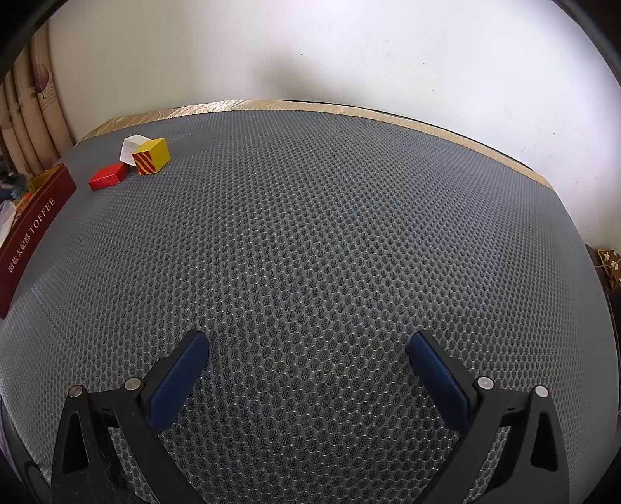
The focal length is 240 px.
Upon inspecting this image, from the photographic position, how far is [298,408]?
3.56 inches

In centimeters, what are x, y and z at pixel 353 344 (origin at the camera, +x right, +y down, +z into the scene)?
(2.2, 3.8, 10.9)

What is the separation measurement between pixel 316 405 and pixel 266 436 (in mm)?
26

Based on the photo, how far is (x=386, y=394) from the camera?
0.09m

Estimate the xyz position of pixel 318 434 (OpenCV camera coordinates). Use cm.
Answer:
(0.4, 7.1, 8.2)

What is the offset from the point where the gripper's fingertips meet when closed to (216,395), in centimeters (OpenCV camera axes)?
(-4.3, 2.4, -3.6)

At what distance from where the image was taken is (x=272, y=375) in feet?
0.33

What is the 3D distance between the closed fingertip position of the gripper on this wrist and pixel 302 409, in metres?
0.05

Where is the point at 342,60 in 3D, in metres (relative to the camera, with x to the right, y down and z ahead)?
(0.056, -0.325, 0.273)

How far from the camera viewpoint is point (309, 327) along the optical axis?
0.12 metres

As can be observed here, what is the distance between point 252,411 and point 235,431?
13 millimetres

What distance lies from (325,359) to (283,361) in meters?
0.02

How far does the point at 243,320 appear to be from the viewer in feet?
0.39

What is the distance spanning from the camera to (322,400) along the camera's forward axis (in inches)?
3.64

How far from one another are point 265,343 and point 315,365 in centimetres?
2.6

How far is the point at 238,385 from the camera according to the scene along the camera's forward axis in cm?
9.7

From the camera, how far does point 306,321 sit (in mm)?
117

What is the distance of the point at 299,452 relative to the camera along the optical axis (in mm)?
77
